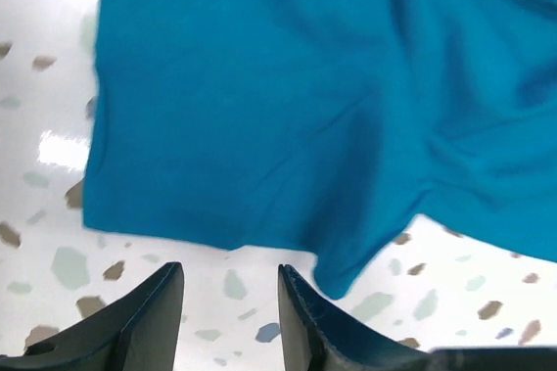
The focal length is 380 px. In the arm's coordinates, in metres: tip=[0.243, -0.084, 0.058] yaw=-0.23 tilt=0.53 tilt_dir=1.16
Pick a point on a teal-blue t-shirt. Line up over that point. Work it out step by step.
Teal-blue t-shirt: pixel (295, 110)
Spot straight below the gripper: (222, 226)
Offset right in the image ~ 0.035 m
Offset up in the image ~ 0.058 m
Image right, in the arm's axes = (cos(yaw), sin(yaw)) = (cos(-0.23), sin(-0.23)) = (0.974, -0.228)
Image up, in the arm's axes = (-sin(yaw), cos(yaw)) = (0.228, 0.974)
Move = offset right * image right + offset up * image up = 0.035 * (0.974, -0.228) + 0.058 * (0.228, 0.974) = (0.047, 0.049) m
New position = tip + move = (0.243, -0.084) + (0.047, 0.049) = (0.290, -0.035) m
Distance to move = sqrt(0.047**2 + 0.049**2) = 0.068 m
Already lined up (within 0.02 m)? 0.068 >= 0.02, so no
